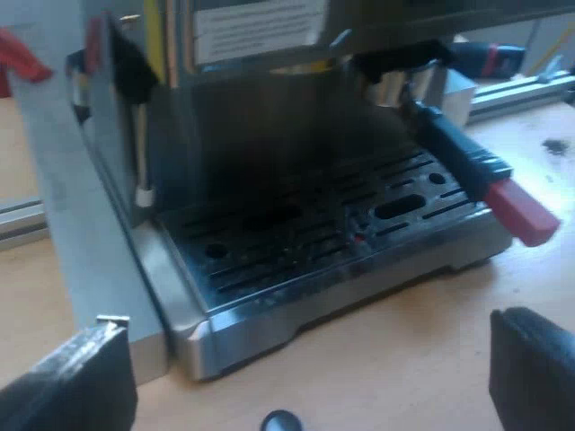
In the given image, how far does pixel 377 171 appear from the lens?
0.52 metres

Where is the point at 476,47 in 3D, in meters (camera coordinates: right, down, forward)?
(0.259, -0.260, 0.783)

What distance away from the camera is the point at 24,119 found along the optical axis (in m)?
0.55

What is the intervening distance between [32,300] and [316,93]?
0.29 m

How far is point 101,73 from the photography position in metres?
0.40

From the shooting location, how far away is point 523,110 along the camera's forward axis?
0.74 m

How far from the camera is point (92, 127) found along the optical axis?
53.2cm

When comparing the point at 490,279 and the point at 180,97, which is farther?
the point at 490,279

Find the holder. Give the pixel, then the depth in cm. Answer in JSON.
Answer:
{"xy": [395, 76], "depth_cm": 40.7}

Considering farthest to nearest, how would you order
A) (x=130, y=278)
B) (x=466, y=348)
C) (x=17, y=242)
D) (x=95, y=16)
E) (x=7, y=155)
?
1. (x=7, y=155)
2. (x=17, y=242)
3. (x=466, y=348)
4. (x=130, y=278)
5. (x=95, y=16)

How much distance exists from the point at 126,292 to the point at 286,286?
116 millimetres

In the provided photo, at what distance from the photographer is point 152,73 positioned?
0.35 meters

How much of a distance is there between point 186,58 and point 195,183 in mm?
196

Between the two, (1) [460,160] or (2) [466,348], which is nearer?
(1) [460,160]

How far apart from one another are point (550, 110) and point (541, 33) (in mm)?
284

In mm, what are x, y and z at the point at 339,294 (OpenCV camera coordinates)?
(35, 52, 426)

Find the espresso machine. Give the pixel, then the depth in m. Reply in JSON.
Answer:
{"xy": [260, 117], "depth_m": 0.438}

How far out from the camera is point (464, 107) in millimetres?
625

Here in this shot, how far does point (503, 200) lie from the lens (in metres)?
0.34

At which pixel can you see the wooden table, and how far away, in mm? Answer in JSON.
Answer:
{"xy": [404, 359], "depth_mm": 432}
